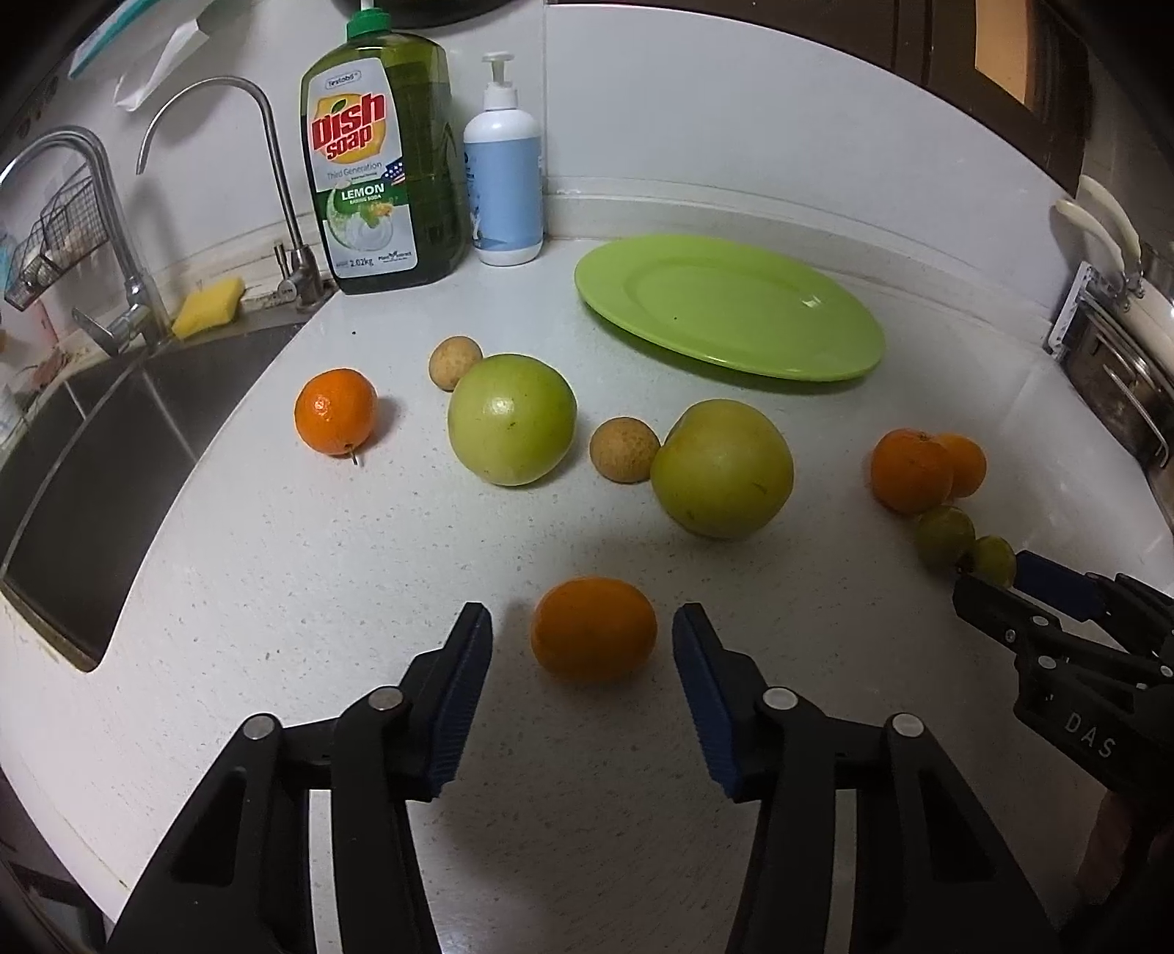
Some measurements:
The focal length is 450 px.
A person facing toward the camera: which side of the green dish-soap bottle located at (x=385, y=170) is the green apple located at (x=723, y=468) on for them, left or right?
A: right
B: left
B
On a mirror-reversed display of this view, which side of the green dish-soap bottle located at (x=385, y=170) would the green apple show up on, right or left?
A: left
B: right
A
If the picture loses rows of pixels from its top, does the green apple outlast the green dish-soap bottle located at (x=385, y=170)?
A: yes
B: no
A
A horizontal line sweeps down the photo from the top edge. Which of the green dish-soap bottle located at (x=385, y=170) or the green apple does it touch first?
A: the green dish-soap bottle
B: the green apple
A
